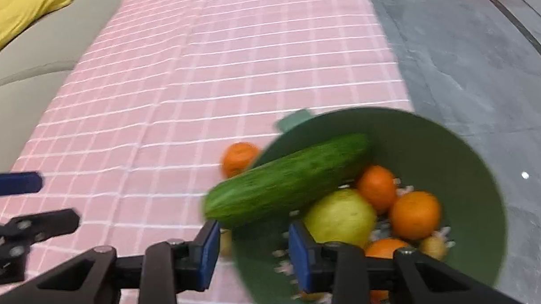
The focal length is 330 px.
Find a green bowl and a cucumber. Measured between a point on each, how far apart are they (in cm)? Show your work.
Green bowl: pixel (478, 170), depth ≈ 20.9 cm
Cucumber: pixel (287, 181), depth ≈ 21.7 cm
Gap across the image ≈ 14.6 cm
Depth gap = 21.7 - 20.9 = 0.8 cm
Distance = √(gap across the image² + depth gap²) = √(14.6² + 0.8²) = 14.6 cm
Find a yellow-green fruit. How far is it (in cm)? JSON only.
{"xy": [342, 217], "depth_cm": 23.1}
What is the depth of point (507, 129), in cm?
75.9
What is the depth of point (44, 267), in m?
0.324
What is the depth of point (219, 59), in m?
0.511
